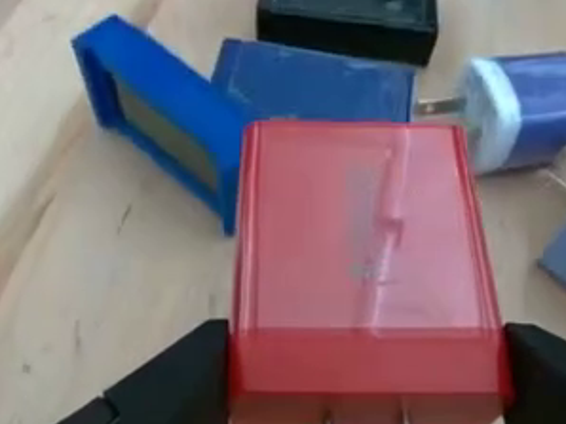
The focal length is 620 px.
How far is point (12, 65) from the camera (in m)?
0.204
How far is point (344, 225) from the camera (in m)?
0.107
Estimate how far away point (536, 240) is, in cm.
18.4
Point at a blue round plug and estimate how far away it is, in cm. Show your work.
Location: (527, 103)
Opposite edges: (528, 55), (535, 165)
Span in the image = sqrt((535 - 528)^2 + (165 - 55)^2) = 110 px
Actual span: about 3.2 cm
Distance = focal length * actual span / span in the image = 620 * 3.2 / 110 = 18.0 cm
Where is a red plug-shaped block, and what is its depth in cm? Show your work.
Location: (369, 274)
Opposite edges: (231, 321), (501, 325)
Span in the image = sqrt((501 - 231)^2 + (325 - 321)^2) = 270 px
Actual span: about 4.3 cm
Distance = focal length * actual span / span in the image = 620 * 4.3 / 270 = 9.9 cm
